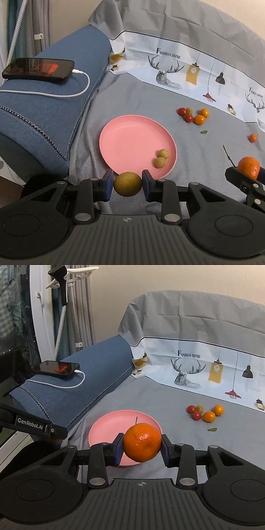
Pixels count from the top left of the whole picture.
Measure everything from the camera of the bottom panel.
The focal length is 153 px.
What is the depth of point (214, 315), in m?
0.583
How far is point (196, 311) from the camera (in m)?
0.609
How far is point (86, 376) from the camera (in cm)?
45.4
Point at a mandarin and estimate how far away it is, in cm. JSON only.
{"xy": [142, 442], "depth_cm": 12.0}
